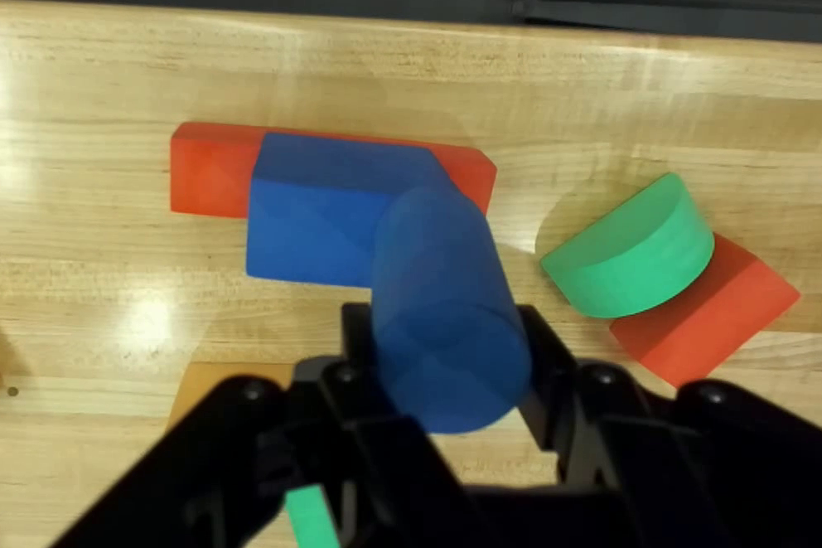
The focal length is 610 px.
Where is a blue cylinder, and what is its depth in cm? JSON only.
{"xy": [444, 304], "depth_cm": 13.7}
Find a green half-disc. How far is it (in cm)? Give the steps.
Location: (632, 259)
Endpoints: (605, 215), (665, 301)
Apparent size = sqrt((665 - 605)**2 + (301 - 215)**2) = 105 px
Actual size ~ 5.3 cm
Depth = focal length * actual size / apparent size = 610 * 5.3 / 105 = 30.8 cm
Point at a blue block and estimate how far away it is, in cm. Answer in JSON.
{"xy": [315, 225], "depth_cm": 20.9}
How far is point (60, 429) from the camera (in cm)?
38.6
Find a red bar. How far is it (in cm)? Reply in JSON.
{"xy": [212, 173], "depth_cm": 27.0}
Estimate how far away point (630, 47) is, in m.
0.29
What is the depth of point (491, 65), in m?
0.29
